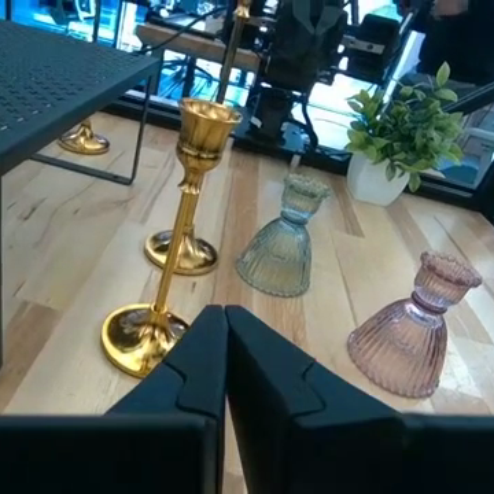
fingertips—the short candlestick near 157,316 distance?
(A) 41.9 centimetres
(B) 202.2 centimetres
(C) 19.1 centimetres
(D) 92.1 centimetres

C

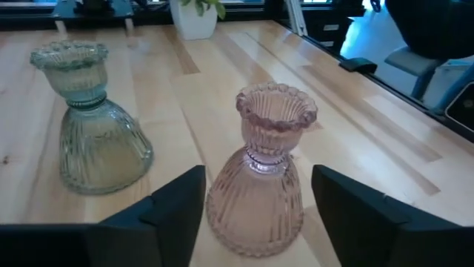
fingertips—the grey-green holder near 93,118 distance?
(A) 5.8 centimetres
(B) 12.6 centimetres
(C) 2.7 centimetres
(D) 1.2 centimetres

B

